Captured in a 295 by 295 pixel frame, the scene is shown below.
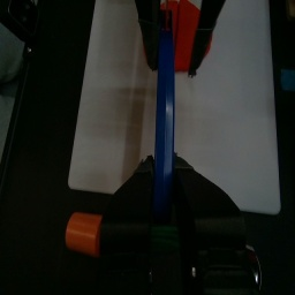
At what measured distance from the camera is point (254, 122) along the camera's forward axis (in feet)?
0.741

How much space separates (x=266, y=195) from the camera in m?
0.209

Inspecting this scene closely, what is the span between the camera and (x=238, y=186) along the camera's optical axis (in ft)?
0.697

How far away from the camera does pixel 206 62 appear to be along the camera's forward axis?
0.820 feet

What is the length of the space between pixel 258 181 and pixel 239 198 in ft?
0.094

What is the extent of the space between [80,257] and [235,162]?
0.207 meters

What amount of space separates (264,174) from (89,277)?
0.746ft

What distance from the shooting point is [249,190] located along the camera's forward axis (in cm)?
21.1

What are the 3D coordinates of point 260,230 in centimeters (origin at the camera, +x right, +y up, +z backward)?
(12.9, -7.0, -20.3)

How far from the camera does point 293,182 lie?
0.210 m

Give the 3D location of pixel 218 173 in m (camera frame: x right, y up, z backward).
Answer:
(0.086, -0.023, -0.217)

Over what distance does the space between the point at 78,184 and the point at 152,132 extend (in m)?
0.109

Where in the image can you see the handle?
(165, 104)

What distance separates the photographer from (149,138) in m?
0.237

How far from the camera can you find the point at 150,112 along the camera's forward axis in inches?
9.61
